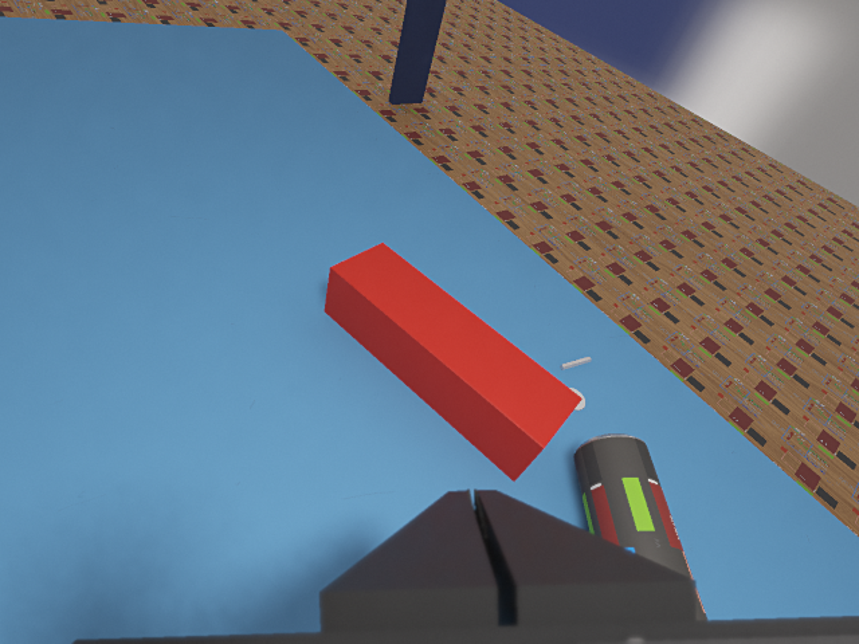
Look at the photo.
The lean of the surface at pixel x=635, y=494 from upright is 72 degrees.
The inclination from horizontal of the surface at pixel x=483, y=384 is 1 degree.
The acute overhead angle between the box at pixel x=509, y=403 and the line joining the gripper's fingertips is 42 degrees.
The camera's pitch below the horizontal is 45 degrees.
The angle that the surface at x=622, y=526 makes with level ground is 48 degrees.
